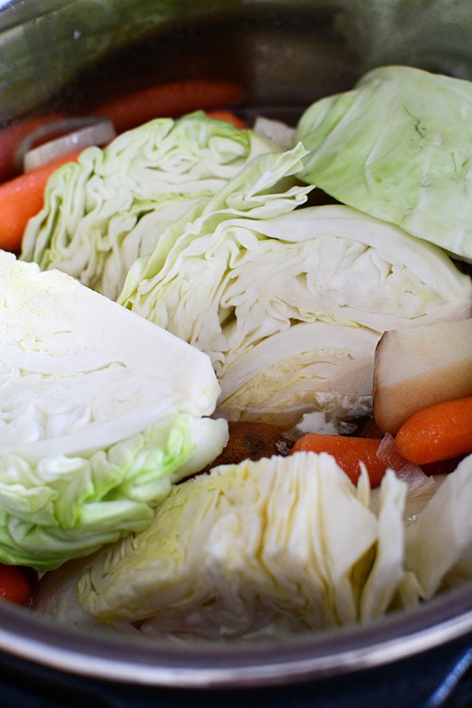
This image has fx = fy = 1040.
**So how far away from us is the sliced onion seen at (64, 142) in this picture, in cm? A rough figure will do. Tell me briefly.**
I'd say 52 centimetres.

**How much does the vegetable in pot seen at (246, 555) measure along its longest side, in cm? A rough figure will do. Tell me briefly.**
I'd put the vegetable in pot seen at (246, 555) at 13 centimetres.

